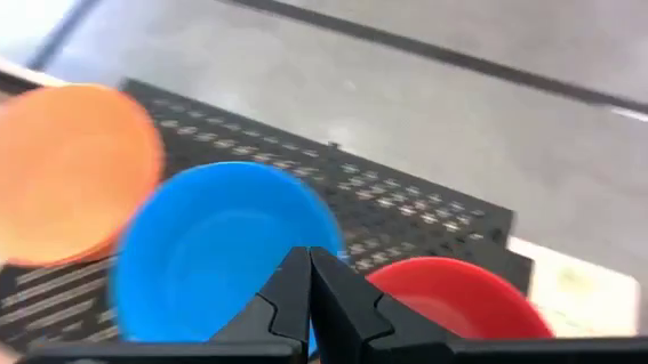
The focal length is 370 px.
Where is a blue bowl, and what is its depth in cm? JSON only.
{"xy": [220, 224], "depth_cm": 23.4}
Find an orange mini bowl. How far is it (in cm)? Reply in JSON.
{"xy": [60, 177], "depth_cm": 25.7}
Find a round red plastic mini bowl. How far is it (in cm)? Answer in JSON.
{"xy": [454, 291], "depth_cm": 20.5}
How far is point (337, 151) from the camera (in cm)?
27.7
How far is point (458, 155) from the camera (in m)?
1.35
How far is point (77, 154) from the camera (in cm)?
26.4
